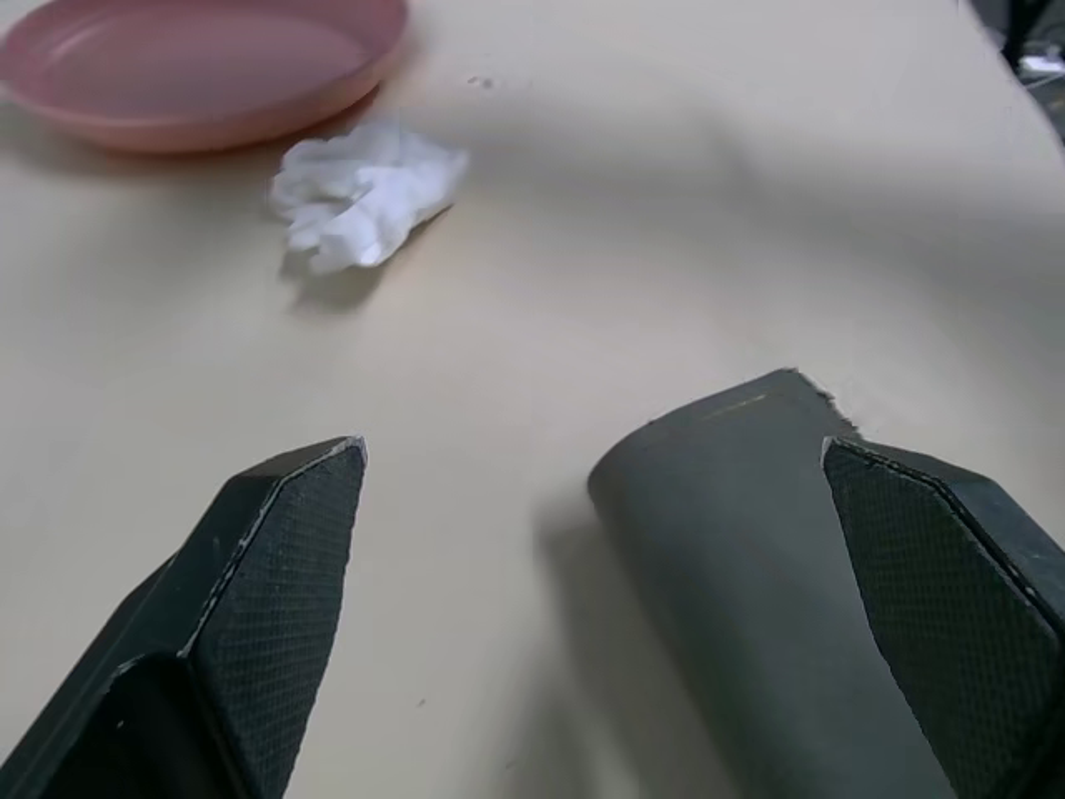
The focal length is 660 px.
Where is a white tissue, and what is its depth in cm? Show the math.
Pixel: (353, 192)
Edges: (288, 219), (467, 163)
Apparent size = √((467 − 288)² + (219 − 163)²) = 188 px
True size ≈ 7.2 cm
Depth = focal length × true size / apparent size = 660 × 7.2 / 188 = 25.3 cm
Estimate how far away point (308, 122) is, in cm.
28.9
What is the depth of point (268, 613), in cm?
6.8
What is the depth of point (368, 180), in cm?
24.2
